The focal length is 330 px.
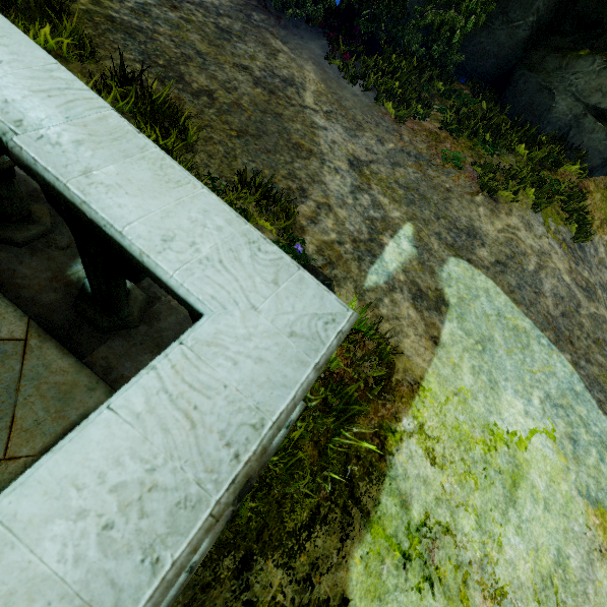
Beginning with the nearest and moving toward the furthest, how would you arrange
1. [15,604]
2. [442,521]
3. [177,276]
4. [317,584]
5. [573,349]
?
[15,604] → [177,276] → [317,584] → [442,521] → [573,349]

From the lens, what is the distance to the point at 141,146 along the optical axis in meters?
0.82

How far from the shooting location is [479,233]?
18.8ft

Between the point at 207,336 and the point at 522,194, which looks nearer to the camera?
the point at 207,336

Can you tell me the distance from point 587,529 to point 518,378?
5.27ft

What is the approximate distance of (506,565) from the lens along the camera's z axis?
2746mm

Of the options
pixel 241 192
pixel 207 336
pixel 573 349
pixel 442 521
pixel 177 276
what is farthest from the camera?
pixel 573 349

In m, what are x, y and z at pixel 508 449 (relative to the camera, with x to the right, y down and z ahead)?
(2.20, 1.57, 3.43)

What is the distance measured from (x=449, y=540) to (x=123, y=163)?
11.1 feet

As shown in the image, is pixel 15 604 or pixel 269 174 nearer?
pixel 15 604

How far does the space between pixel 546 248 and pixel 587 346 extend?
6.64ft

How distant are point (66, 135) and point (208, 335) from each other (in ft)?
1.89

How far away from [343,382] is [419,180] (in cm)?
477

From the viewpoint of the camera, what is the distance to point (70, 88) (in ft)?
2.70

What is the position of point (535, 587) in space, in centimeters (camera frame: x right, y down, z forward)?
(200, 244, 275)

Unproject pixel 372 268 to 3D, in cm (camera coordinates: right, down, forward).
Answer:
(88, -44, 412)

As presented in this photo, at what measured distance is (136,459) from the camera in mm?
512

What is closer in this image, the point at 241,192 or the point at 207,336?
the point at 207,336

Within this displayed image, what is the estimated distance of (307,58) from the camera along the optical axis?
663cm

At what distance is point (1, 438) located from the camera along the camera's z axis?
1.14 metres

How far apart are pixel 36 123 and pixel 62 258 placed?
977 mm

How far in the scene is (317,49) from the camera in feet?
22.8

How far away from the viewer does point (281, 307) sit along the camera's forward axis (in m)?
0.74
